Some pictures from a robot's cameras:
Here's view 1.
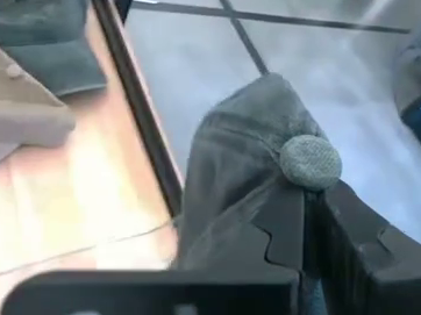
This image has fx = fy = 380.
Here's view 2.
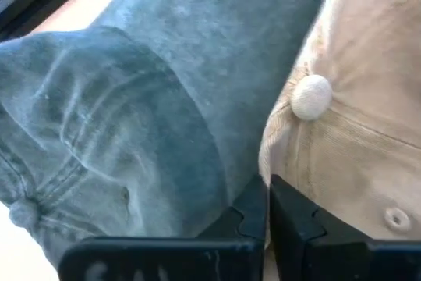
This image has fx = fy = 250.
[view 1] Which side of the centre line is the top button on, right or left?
right
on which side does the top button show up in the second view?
right
